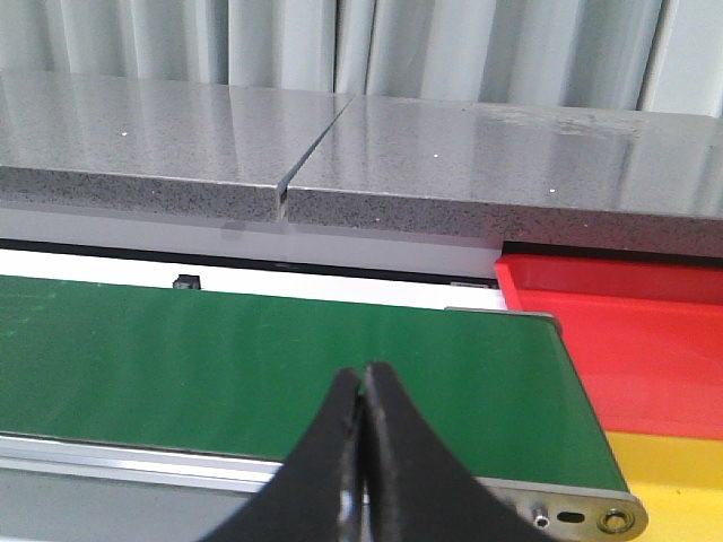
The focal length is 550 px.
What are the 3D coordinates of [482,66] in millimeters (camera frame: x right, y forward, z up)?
(239, 1069, 367)

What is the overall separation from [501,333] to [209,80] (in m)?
0.943

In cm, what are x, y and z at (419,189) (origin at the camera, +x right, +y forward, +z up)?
(6.1, 55.0, 6.8)

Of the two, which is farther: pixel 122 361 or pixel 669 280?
pixel 669 280

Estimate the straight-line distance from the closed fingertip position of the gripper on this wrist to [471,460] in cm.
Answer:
16.8

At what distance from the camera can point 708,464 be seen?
1.110 feet

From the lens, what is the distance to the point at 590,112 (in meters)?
1.041

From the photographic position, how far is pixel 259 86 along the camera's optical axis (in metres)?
1.127

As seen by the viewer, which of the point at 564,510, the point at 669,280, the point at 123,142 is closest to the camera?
the point at 564,510

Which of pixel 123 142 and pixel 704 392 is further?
pixel 123 142

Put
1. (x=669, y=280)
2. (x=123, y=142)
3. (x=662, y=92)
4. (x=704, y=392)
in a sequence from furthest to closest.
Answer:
(x=662, y=92)
(x=123, y=142)
(x=669, y=280)
(x=704, y=392)

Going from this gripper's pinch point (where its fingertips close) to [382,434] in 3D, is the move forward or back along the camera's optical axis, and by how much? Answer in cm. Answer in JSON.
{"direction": "back", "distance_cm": 3.1}

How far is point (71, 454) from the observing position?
26.5 centimetres

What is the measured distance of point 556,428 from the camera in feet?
0.938

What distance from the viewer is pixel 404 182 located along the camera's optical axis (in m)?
0.567

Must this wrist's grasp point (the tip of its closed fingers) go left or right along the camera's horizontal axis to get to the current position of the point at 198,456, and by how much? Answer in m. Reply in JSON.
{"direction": "left", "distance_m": 0.077}

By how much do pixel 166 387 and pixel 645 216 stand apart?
0.438 m

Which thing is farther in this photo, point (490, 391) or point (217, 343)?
point (217, 343)

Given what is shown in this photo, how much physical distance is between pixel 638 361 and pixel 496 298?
0.447ft

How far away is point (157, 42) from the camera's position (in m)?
1.119

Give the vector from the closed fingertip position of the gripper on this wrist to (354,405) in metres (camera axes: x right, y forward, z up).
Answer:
(-0.004, -0.023, 0.007)

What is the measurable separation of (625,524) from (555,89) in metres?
0.977

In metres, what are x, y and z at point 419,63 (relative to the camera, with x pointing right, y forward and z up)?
(0.123, 1.110, 0.386)

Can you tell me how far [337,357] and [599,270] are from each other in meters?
0.334

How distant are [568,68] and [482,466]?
99.7 centimetres

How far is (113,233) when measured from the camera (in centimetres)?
58.8

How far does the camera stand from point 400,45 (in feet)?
3.519
